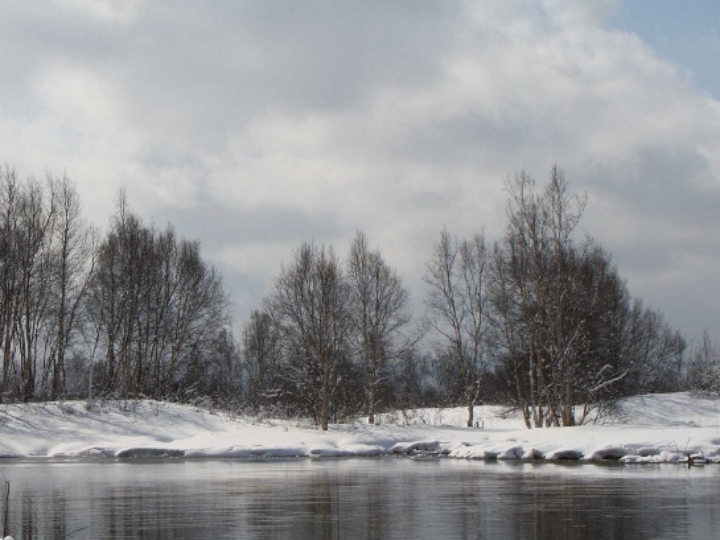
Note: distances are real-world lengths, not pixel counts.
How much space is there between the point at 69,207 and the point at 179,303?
38.0 ft

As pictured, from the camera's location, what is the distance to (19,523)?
21.7 meters

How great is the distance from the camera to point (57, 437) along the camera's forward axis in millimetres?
54349

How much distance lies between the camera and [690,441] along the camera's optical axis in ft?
149

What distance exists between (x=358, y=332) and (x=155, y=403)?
12.5 meters

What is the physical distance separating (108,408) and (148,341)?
1307 centimetres

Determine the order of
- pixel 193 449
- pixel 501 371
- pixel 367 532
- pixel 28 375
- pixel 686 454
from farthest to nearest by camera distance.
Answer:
pixel 501 371 → pixel 28 375 → pixel 193 449 → pixel 686 454 → pixel 367 532

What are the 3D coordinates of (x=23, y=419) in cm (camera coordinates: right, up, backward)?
(-1647, -736, -5615)

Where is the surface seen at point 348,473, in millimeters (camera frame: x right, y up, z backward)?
(-436, -6773, -39515)

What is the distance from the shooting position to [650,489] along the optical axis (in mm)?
31105

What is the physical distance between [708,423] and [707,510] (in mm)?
41060

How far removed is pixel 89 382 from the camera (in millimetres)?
68040

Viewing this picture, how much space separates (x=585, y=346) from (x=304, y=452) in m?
14.7

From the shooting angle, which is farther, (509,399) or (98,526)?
(509,399)

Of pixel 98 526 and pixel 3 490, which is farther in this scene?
pixel 3 490

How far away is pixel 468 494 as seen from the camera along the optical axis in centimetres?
2948

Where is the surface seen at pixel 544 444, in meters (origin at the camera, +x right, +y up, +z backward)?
(7.17, -6.86, -47.80)

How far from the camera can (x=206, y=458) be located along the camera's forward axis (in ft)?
168

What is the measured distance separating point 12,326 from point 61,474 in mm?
28908

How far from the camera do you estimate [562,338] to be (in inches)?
2203

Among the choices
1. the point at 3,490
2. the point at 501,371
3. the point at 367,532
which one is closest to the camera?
the point at 367,532

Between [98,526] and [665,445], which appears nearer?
[98,526]

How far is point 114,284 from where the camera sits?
68.0 metres
